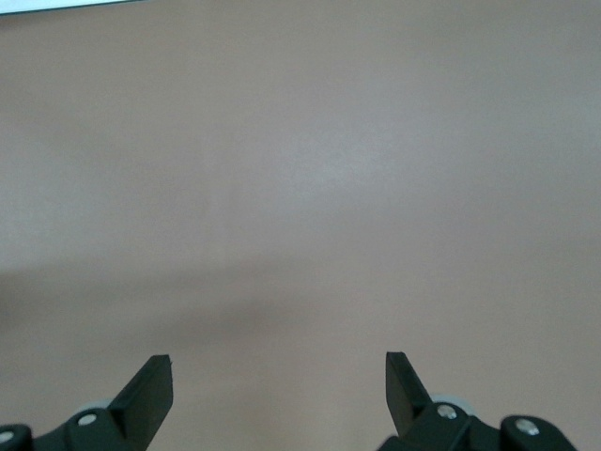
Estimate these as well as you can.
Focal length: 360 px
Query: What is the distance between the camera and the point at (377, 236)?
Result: 644 mm.
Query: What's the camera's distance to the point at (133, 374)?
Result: 649 mm.
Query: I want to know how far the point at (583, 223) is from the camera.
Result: 651 mm.
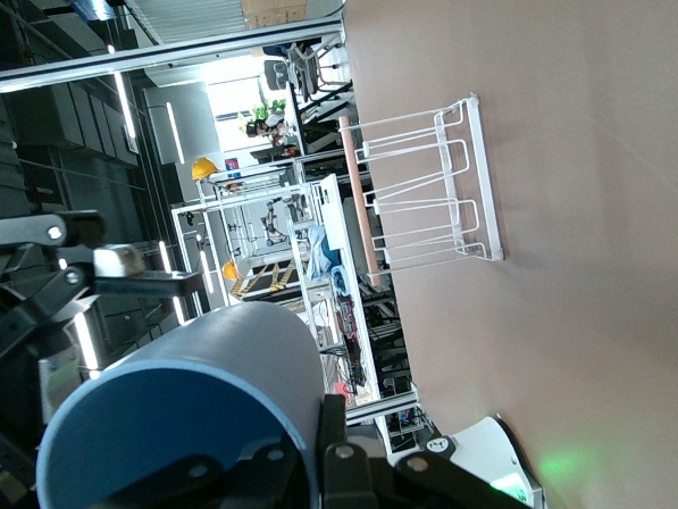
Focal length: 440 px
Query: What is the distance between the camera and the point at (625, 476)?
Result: 445 mm.
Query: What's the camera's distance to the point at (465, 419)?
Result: 945 mm.
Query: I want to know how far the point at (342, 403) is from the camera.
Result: 151 mm.
